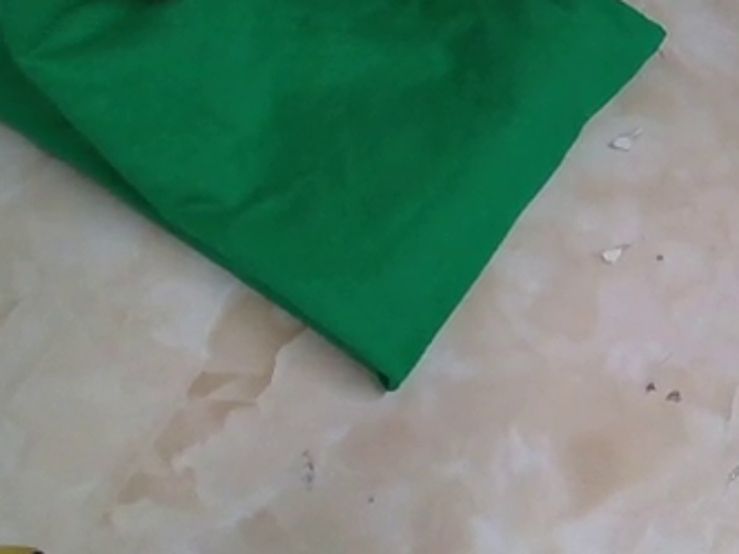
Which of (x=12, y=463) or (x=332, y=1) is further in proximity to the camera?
(x=332, y=1)

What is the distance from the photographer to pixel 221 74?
31.7 cm

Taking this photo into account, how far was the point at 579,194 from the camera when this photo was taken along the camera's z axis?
1.025 ft

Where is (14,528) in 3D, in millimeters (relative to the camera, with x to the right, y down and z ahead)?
(-98, 70, 258)

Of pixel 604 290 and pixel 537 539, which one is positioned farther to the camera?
pixel 604 290

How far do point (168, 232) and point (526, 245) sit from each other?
0.122 m

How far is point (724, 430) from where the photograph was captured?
26.5cm

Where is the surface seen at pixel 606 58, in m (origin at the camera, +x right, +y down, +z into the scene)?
(0.091, -0.084, 0.329)

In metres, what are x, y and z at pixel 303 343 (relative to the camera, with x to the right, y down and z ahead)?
(-0.020, 0.021, 0.285)

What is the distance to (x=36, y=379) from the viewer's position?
28.1cm

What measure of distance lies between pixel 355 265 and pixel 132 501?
0.322ft

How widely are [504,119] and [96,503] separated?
0.592ft

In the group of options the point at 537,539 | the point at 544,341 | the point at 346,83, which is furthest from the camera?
the point at 346,83

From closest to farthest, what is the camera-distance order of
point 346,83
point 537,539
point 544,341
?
point 537,539 < point 544,341 < point 346,83

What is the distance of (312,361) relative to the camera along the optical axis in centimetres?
28.2

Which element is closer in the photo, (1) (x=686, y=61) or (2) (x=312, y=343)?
(2) (x=312, y=343)

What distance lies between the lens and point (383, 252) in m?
0.296

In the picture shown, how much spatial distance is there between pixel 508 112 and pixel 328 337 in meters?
0.103

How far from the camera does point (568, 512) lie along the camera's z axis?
25.4cm

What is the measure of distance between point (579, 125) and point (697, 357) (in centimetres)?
9.6

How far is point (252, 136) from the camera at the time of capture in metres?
0.311

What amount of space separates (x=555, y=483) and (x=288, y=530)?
0.079 m

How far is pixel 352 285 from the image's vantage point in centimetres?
29.0
